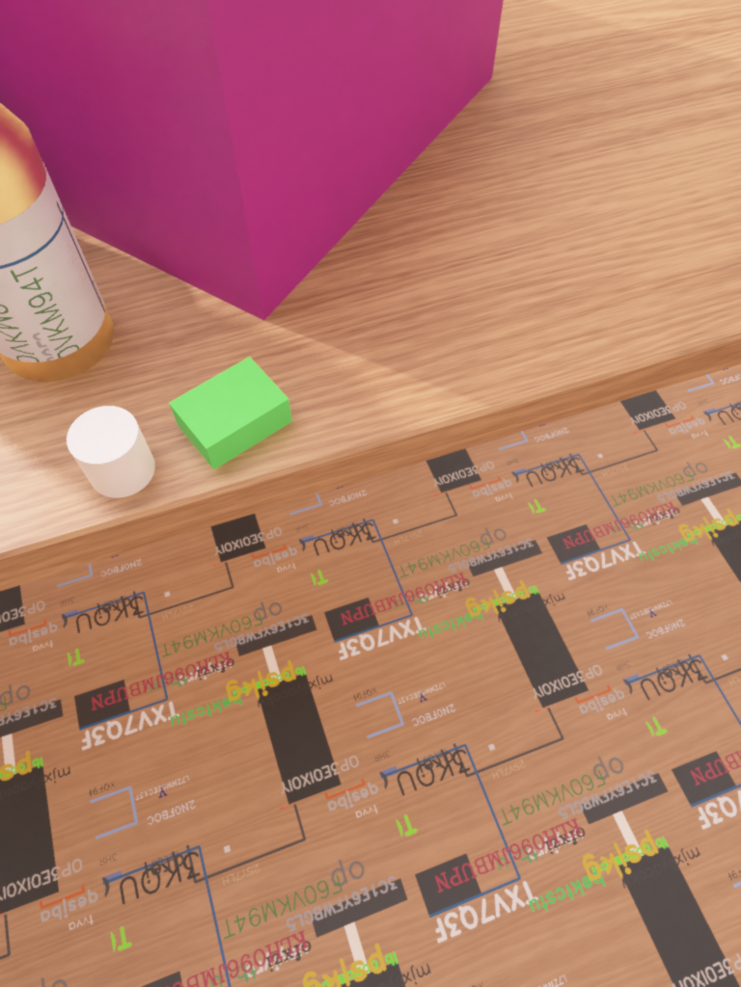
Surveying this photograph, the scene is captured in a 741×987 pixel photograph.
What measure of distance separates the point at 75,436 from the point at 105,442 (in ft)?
0.045

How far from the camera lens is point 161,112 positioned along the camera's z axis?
0.991 feet

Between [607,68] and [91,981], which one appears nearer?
[607,68]

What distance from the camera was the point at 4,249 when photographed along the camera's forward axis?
29.2 cm

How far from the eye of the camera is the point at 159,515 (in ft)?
1.076

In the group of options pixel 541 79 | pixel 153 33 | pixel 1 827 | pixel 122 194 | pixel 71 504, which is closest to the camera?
pixel 153 33

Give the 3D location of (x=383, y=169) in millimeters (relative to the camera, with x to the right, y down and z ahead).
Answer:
(7, -186, 417)

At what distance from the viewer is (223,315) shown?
0.383 metres

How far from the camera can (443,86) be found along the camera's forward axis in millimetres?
433

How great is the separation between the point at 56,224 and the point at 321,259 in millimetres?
144

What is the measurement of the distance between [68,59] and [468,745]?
3.073 feet

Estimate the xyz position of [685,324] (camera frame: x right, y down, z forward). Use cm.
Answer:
(16.5, -8.9, 38.0)

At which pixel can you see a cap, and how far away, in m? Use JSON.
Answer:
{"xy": [111, 451], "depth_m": 0.305}

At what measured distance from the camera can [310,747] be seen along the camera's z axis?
1.024 metres

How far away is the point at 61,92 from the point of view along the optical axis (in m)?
0.329

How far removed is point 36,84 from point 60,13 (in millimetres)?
53

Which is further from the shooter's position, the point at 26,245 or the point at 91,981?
the point at 91,981

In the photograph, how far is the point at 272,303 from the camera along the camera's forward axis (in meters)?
0.380
